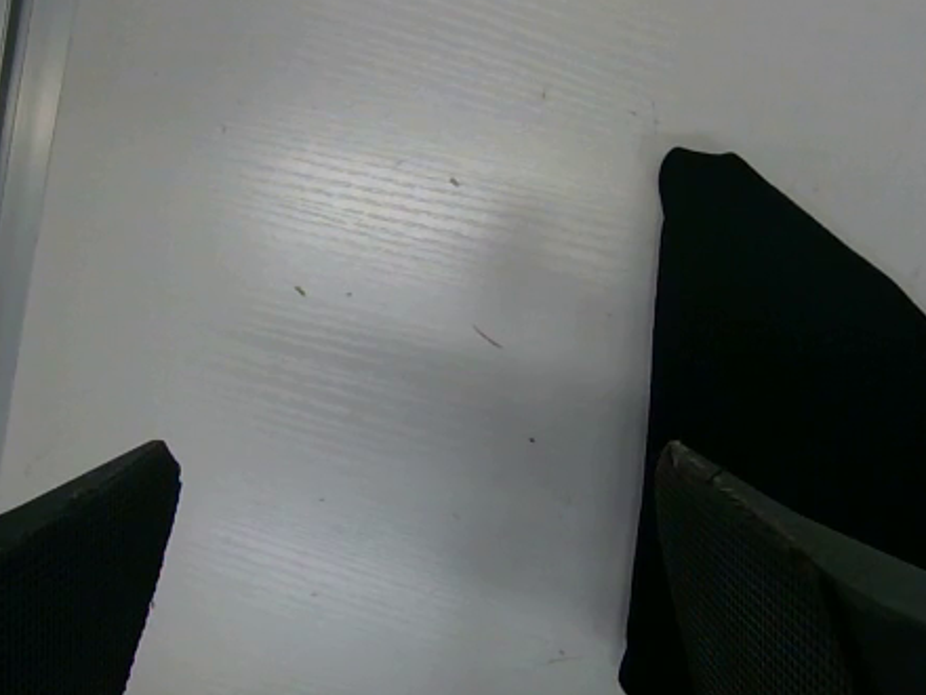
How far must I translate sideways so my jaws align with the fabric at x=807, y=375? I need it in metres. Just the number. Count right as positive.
+0.135

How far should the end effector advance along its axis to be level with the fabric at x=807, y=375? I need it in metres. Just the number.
0.102

